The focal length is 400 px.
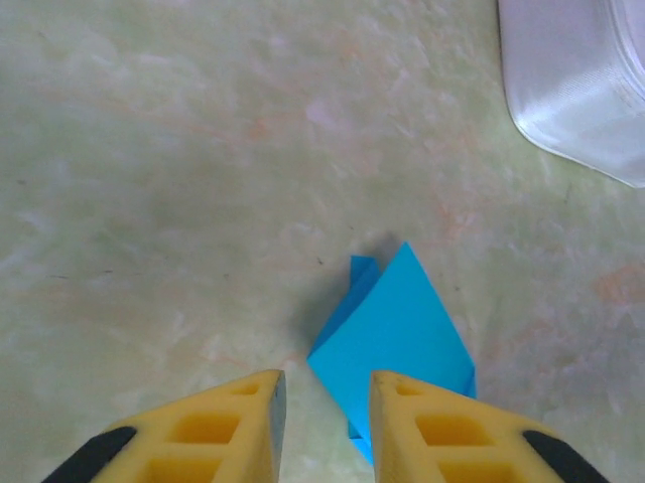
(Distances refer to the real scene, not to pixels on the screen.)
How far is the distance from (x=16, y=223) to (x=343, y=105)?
0.180m

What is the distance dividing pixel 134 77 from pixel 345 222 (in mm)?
130

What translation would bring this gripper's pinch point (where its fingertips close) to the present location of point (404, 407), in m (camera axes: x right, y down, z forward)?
(0.014, 0.000, -0.024)

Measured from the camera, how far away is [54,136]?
0.540 feet

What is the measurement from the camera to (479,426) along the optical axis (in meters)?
0.067

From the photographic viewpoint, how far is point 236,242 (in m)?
0.196

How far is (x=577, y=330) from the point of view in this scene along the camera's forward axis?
1.087 feet

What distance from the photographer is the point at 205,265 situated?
0.610ft

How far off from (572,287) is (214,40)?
0.337 metres

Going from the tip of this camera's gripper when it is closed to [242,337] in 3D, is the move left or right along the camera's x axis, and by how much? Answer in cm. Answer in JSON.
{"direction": "left", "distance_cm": 3.9}

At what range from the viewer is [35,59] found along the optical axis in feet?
0.545

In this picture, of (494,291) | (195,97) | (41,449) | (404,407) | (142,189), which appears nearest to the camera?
(404,407)

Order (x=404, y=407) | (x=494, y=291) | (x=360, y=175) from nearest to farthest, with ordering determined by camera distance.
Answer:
(x=404, y=407) < (x=360, y=175) < (x=494, y=291)

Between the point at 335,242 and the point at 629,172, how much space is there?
1.167 feet

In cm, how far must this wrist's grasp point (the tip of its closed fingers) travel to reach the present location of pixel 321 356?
9.3

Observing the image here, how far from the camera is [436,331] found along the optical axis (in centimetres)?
23.7

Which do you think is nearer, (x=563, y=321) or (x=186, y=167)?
(x=186, y=167)

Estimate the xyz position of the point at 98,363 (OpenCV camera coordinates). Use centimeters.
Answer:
(-9.0, 4.9, 15.8)

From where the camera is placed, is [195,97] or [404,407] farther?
[195,97]

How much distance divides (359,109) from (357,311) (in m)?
0.131

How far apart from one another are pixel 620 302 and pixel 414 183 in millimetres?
268

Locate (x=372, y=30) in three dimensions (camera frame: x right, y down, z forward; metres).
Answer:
(0.034, -0.146, 0.272)

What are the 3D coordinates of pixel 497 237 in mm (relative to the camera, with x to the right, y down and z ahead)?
(132, -2, 299)

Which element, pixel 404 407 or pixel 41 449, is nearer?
pixel 404 407

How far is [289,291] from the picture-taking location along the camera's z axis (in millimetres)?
205

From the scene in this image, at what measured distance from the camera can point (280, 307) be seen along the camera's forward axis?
20.1cm

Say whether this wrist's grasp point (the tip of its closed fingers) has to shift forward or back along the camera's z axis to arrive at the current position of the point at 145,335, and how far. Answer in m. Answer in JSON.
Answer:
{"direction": "forward", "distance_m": 0.073}
